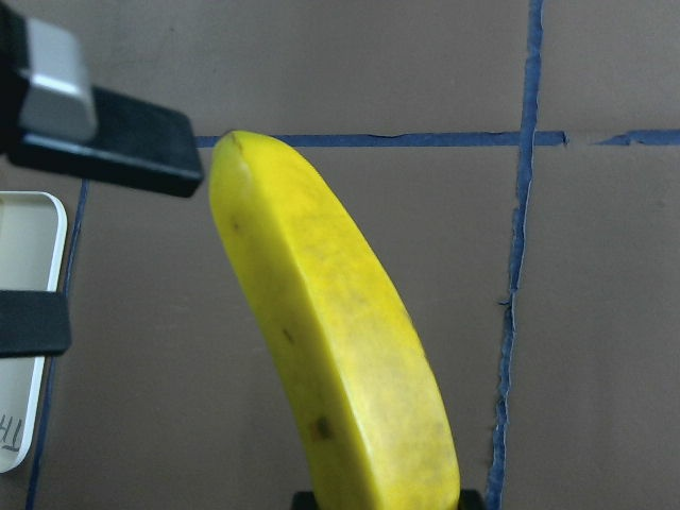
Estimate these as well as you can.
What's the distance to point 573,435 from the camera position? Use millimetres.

299 millimetres

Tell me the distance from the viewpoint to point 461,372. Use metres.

0.327 metres

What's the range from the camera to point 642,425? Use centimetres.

28.7 centimetres

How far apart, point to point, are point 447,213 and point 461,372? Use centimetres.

10.9 centimetres

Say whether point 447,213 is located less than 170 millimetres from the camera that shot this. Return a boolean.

False

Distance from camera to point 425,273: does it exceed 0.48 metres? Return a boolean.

False

